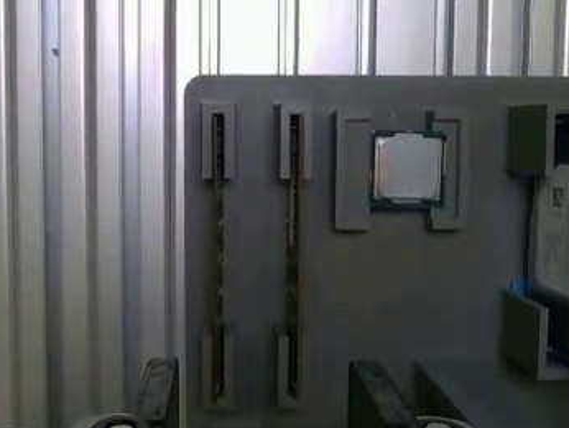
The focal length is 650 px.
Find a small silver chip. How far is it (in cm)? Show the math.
Position in the image: (408, 157)
Edge pixels: (407, 132), (407, 206)
Size in the image = 206 − 132 = 74 px
True size ≈ 3.5 cm
Depth = focal length × true size / size in the image = 650 × 3.5 / 74 = 30.7 cm
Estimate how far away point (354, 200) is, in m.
0.31
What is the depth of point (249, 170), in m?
0.32
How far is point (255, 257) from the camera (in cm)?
32.4
